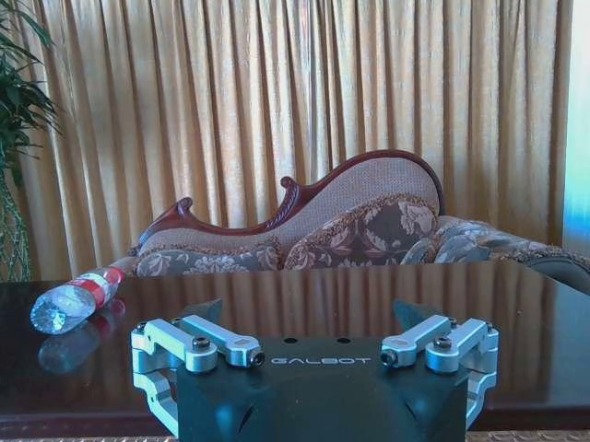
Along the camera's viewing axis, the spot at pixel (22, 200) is 2.49 m out.
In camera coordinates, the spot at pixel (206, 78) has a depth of 2.36 m.
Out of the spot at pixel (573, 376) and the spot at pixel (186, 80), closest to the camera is the spot at pixel (573, 376).
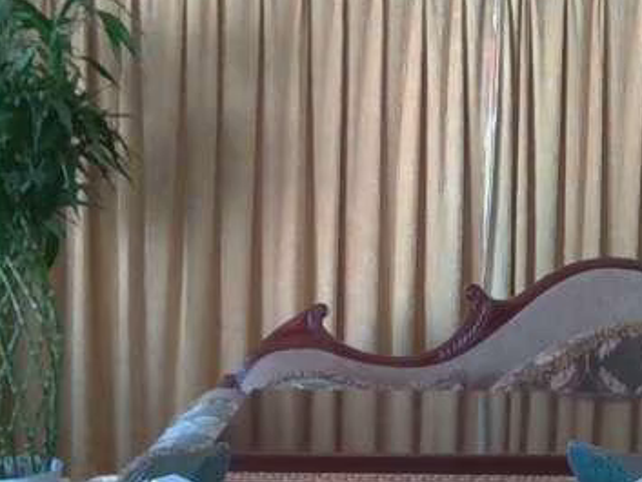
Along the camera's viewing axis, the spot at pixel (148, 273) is 3.12 m out.
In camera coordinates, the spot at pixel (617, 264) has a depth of 2.55 m.
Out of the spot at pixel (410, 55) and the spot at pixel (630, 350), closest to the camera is the spot at pixel (630, 350).
